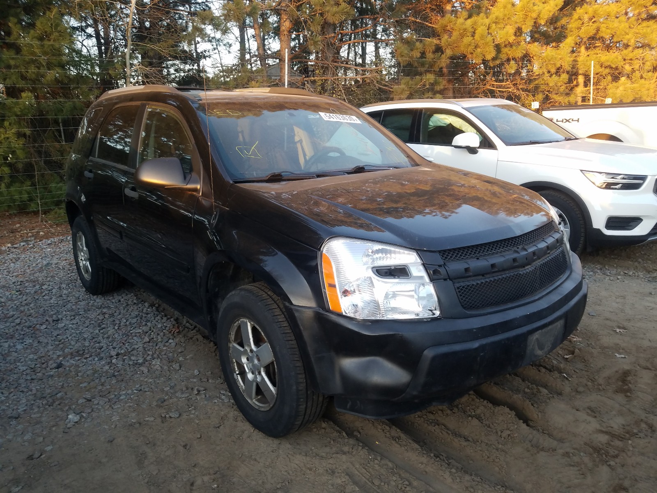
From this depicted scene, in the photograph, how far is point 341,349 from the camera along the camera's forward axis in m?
2.49

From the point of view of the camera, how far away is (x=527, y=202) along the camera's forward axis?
3262 mm

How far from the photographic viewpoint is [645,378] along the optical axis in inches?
137

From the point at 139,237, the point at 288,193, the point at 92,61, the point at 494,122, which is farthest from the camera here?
the point at 92,61

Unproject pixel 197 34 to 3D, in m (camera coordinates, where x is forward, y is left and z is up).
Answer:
(10.16, 2.41, 3.88)

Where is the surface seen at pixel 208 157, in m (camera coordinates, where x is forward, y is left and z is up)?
(3.34, 0.72, 0.54)

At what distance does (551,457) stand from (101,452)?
232cm

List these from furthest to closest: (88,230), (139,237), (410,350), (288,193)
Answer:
1. (88,230)
2. (139,237)
3. (288,193)
4. (410,350)

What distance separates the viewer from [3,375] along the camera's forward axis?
380cm

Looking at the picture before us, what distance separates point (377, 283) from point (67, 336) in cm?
308

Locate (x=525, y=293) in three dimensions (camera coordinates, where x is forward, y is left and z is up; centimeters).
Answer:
(278, -99, -24)

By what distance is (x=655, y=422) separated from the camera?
301 cm

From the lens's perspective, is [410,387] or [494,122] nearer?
[410,387]

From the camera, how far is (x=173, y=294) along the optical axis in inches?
150

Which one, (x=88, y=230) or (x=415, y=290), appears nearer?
(x=415, y=290)

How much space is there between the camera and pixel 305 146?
376 centimetres

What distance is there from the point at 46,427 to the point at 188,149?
72.4 inches

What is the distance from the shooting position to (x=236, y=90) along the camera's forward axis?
4254 millimetres

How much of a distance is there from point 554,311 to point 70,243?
683cm

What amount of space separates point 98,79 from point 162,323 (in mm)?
6291

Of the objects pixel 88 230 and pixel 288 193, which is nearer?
pixel 288 193

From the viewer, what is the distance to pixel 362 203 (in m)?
2.92

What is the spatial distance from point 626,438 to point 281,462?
5.88ft
